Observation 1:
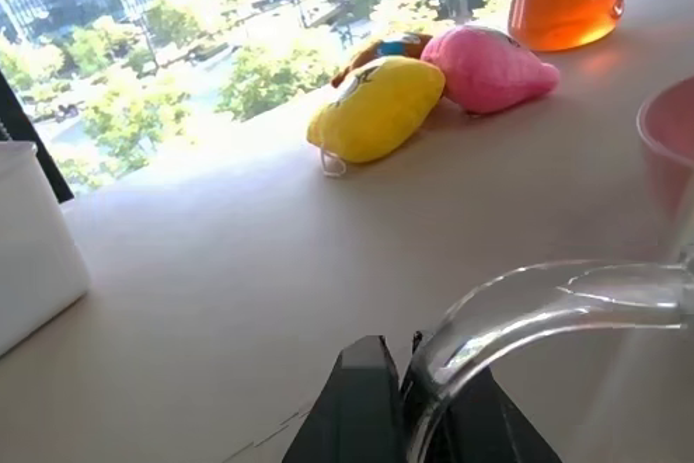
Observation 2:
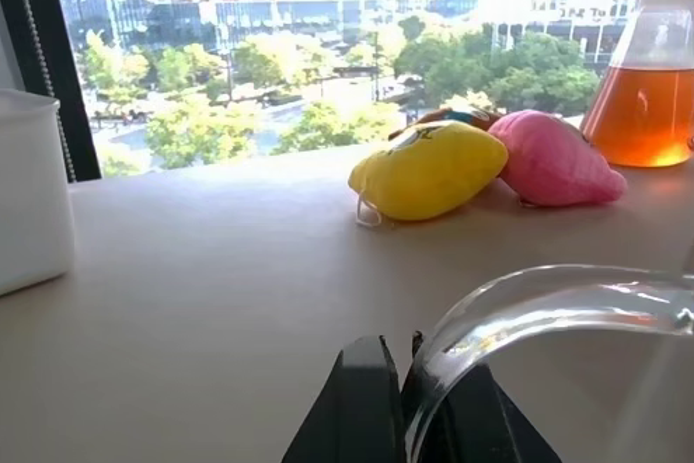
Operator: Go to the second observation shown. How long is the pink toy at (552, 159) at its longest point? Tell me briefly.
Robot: Roughly 8.5 cm.
